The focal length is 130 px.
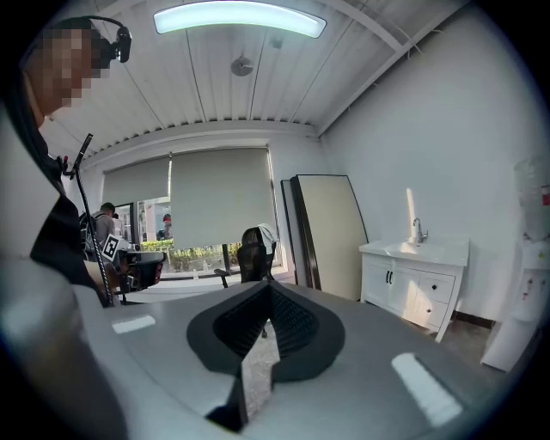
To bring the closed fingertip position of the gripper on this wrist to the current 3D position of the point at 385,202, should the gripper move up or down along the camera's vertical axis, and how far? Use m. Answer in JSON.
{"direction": "up", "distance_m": 0.246}

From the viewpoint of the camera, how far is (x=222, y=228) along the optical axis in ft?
6.72

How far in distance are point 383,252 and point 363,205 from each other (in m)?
0.94

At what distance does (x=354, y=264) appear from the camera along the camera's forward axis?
1.54 m

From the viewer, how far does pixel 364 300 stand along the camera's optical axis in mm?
1214

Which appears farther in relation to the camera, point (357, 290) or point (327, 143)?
point (327, 143)

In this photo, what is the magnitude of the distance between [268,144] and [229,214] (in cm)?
146.7

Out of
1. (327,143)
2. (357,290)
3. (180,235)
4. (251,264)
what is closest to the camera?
(251,264)

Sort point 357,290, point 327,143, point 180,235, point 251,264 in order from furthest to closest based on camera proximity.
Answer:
1. point 327,143
2. point 180,235
3. point 357,290
4. point 251,264

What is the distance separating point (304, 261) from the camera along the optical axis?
1.86 meters

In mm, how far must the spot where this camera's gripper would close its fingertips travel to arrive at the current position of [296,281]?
1995

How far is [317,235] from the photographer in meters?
1.57

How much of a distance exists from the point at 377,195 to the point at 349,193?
1.456 ft

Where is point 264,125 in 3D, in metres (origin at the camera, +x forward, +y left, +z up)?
(2.025, 0.121, 1.640)

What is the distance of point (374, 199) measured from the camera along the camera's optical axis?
59.95 inches

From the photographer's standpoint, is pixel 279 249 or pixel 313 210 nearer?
pixel 313 210

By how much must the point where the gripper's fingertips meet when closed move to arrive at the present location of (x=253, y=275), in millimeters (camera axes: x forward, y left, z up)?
(1128, 174, -533)

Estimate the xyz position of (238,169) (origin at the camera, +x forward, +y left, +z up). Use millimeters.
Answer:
(2173, 574, 836)

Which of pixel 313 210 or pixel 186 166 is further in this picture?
pixel 186 166

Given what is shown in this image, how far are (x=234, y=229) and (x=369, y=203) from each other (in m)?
2.12

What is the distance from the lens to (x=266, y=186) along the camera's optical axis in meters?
2.27

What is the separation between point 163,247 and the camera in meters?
1.89

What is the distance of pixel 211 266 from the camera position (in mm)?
2065

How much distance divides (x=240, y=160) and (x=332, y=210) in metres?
1.76

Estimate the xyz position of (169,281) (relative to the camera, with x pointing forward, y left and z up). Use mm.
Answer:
(1804, 1783, -1132)

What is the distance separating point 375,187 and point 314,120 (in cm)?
170.4

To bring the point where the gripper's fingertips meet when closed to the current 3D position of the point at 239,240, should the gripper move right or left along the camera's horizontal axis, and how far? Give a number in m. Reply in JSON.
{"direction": "left", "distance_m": 0.520}
